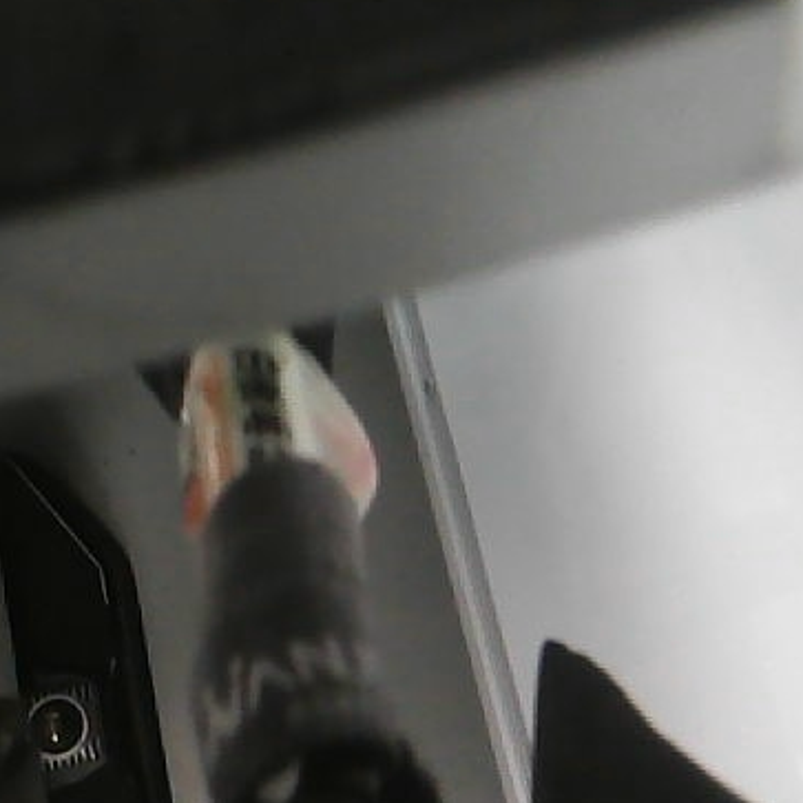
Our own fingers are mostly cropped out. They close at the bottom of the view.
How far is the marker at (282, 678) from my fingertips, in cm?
1.0
